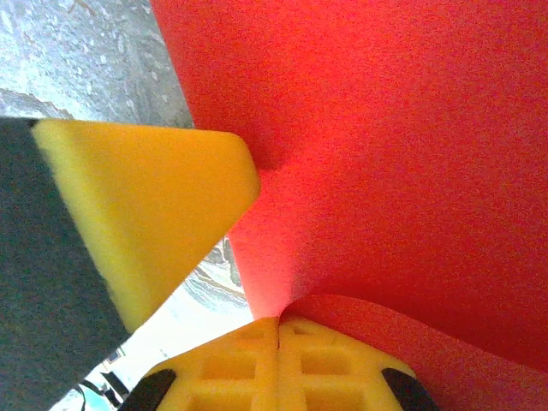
1. depth of the spot at (190, 19)
Use inches. Tell me briefly.
From where the picture was taken, the spot at (190, 19) is about 3.0 in away.
2. For this image, determine the depth of the spot at (268, 136). Use inches. Tell me briefly.
From the viewpoint of this photo, the spot at (268, 136) is 3.0 in away.
3. Tell me the distance from the viewpoint to the spot at (396, 269). Use inches. Tell me briefly.
The depth of the spot at (396, 269) is 2.5 in.
4. How far is the spot at (116, 259) from where the picture was taken in inches? Tell me briefly.
From the viewpoint of this photo, the spot at (116, 259) is 2.0 in away.
5. Judge whether the spot at (383, 196) lies more than 6 in away from the camera.
no
6. What is the distance between the camera and the spot at (377, 354) in inches? Tell me briefly.
The spot at (377, 354) is at a depth of 2.7 in.
